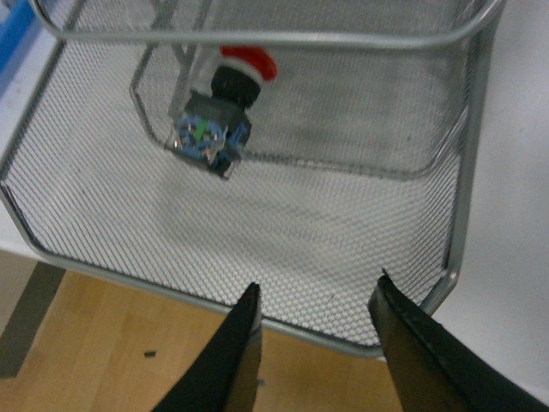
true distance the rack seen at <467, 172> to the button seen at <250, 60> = 13.5cm
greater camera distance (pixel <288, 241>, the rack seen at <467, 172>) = Pixel <288, 241>
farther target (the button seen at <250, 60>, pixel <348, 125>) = Pixel <348, 125>
